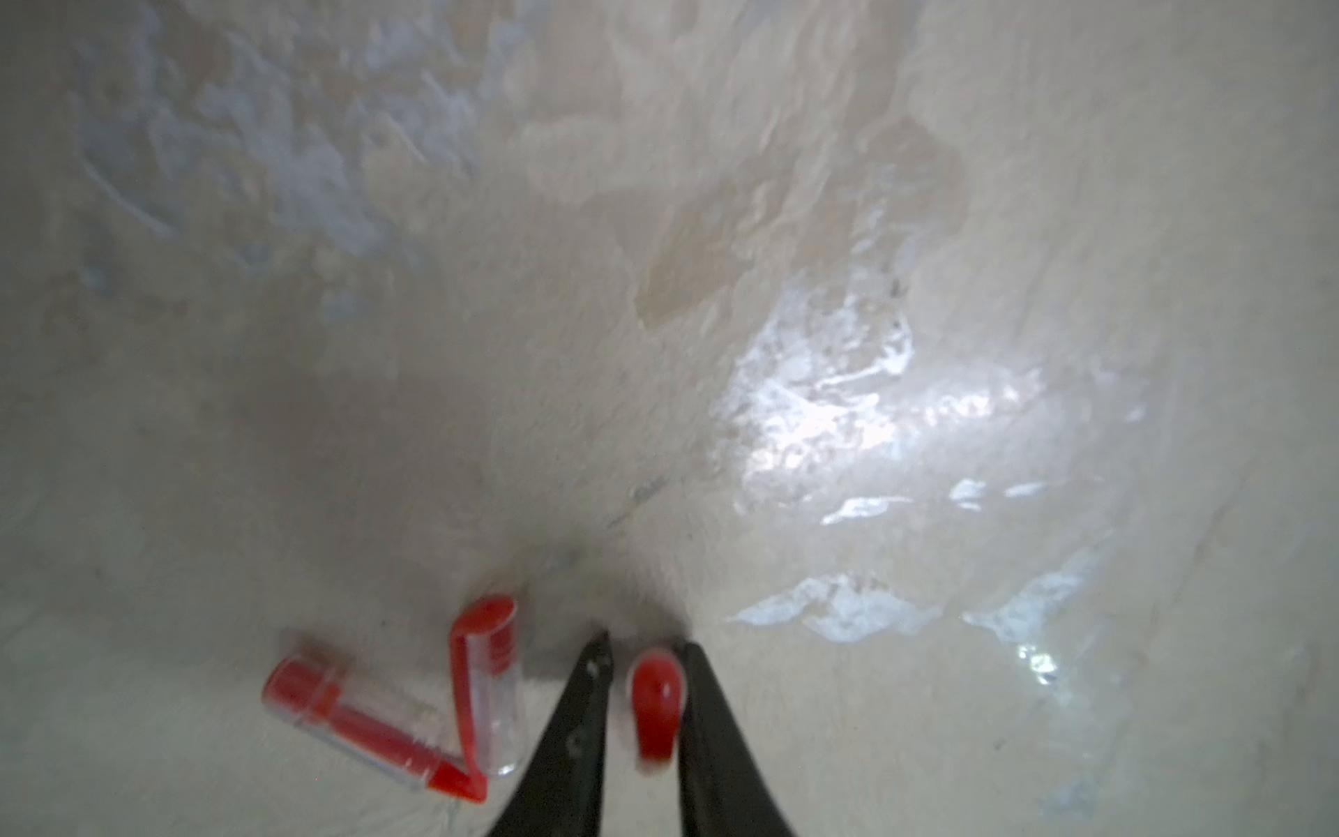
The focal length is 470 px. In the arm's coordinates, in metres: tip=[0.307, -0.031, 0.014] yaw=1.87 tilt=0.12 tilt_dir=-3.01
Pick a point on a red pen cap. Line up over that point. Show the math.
Red pen cap: pixel (656, 703)
Where the gripper would land: (638, 675)
Offset right in the picture ≈ 0.003 m
Offset up in the picture ≈ 0.011 m, ignoring height (the point only appears below the landing spot because of the viewpoint)
Picture right, in the arm's axes = (cos(yaw), sin(yaw)) = (cos(1.87), sin(1.87)) = (-0.295, 0.956)
Picture up, in the arm's axes = (-sin(yaw), cos(yaw)) = (-0.956, -0.295)
Move = offset right * picture right + offset up * picture up = 0.003 * (-0.295, 0.956) + 0.011 * (-0.956, -0.295) = (-0.011, 0.000) m
Goal = tip + move = (0.307, -0.031) + (-0.011, 0.000) = (0.296, -0.031) m
Length of the move = sqrt((-0.011)^2 + 0.000^2) = 0.011 m
Lined up before moving (within 0.02 m)? 0.011 < 0.02, so yes
